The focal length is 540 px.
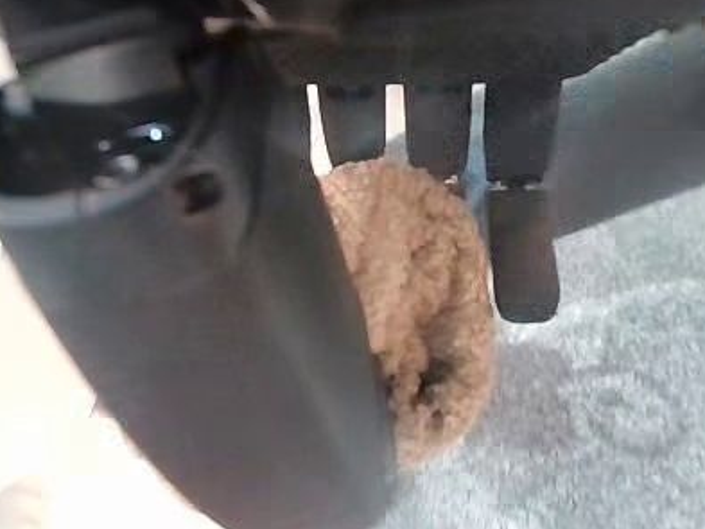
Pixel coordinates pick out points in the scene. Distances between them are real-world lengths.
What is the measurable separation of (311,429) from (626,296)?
1.623 ft

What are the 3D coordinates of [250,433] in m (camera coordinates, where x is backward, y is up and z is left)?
(-0.078, -0.023, 0.014)

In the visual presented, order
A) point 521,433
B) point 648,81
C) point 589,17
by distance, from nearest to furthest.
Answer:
point 589,17
point 648,81
point 521,433

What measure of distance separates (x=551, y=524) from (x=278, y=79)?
48.7cm

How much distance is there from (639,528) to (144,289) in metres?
0.47

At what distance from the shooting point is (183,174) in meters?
0.06

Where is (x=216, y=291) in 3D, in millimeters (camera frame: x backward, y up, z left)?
(-64, -3, 15)

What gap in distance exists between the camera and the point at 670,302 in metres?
0.47

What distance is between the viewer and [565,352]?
0.51 metres

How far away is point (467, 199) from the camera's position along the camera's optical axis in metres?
0.12

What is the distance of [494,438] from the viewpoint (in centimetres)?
51.9

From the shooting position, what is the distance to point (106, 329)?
0.07 meters

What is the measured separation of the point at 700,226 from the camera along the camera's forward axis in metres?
0.48

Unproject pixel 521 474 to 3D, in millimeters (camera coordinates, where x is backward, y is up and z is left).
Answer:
(-486, -188, -152)

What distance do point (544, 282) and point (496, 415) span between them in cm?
45.2

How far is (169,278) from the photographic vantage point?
2.44 inches

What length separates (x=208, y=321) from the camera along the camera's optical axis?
0.07 m

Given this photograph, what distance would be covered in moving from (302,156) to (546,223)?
0.07 m

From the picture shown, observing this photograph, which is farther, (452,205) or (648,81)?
(648,81)

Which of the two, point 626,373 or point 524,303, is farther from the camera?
point 626,373

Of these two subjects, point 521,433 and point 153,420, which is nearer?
point 153,420

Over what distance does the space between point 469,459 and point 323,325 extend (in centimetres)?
50.0

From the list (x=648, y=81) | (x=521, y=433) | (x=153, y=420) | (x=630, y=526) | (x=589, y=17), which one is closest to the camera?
(x=589, y=17)
